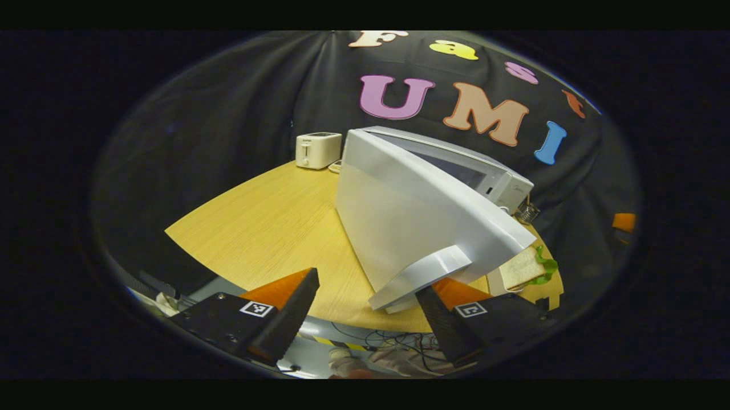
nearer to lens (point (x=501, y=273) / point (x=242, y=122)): point (x=501, y=273)
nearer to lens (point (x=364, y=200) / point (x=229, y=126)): point (x=364, y=200)
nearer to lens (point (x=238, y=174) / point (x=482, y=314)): point (x=482, y=314)
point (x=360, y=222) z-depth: 27.3 centimeters
